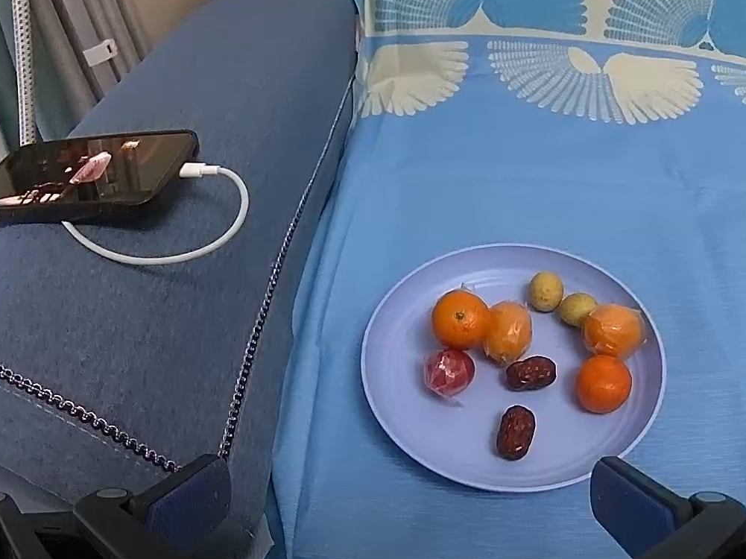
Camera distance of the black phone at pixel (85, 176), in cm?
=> Estimated at 28.6 centimetres.
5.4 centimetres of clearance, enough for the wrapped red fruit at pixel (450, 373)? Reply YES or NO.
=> YES.
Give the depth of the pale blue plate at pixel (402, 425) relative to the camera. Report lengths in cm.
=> About 34.7 centimetres from the camera.
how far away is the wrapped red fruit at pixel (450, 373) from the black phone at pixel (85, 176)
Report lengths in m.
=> I get 0.262 metres.
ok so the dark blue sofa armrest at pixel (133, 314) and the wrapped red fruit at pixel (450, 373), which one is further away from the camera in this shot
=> The wrapped red fruit, it's more distant.
